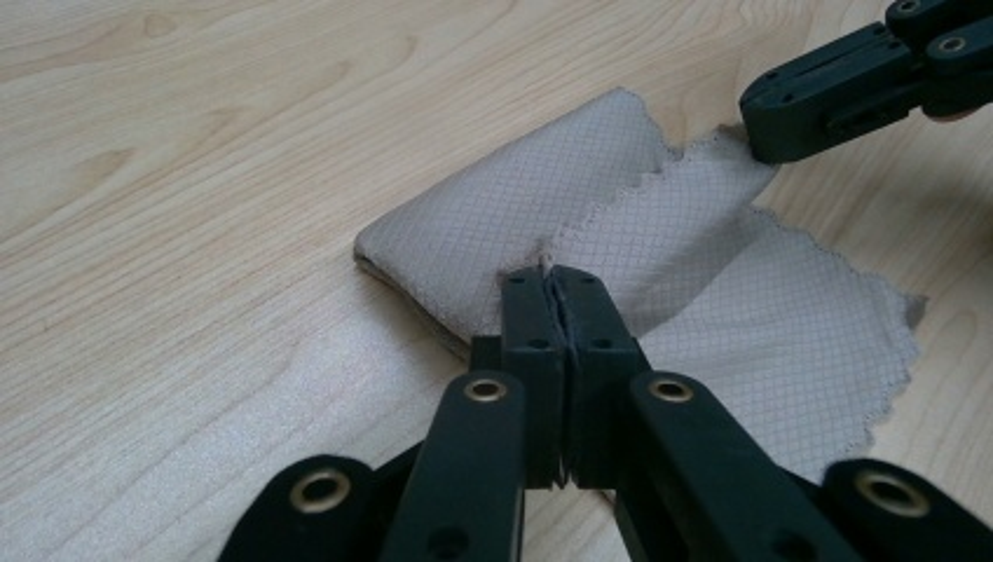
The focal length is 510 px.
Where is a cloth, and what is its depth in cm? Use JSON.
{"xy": [752, 314], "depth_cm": 16.0}
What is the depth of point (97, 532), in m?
0.11
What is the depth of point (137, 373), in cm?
12.6
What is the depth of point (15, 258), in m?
0.14
